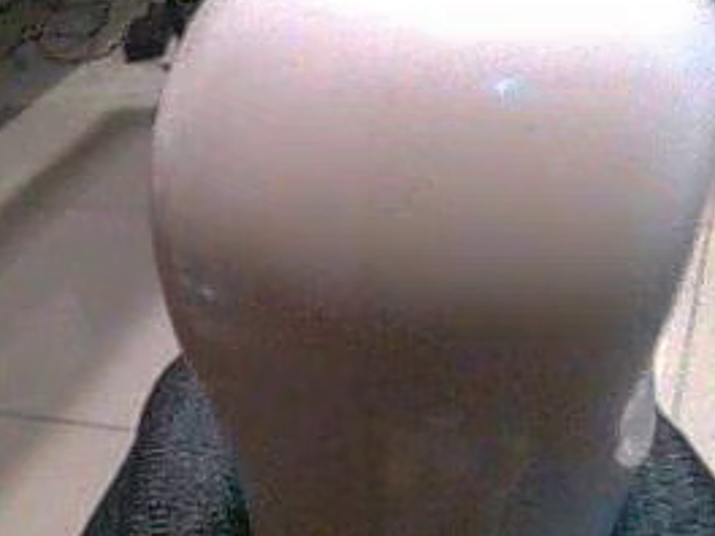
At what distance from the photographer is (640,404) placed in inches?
2.21

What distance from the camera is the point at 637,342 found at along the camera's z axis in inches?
2.24

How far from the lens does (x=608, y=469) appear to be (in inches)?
2.16

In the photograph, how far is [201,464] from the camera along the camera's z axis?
0.214 ft

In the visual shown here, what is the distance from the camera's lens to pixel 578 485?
5.4 centimetres

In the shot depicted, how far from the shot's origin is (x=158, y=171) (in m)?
0.058

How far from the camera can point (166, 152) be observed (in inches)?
2.30

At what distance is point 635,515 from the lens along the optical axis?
0.065m

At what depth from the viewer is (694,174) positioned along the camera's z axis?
0.192ft
